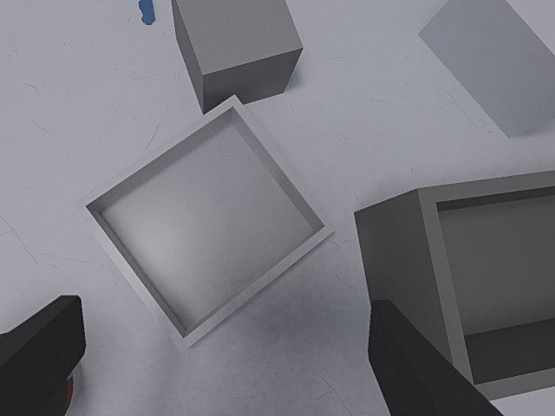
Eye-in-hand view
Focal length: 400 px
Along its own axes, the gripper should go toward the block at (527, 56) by 15.6cm right and 8.2cm up.
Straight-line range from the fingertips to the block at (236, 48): 14.6cm.
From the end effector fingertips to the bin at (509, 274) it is 22.7cm.
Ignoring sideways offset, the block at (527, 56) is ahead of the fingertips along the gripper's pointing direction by 15.0cm.
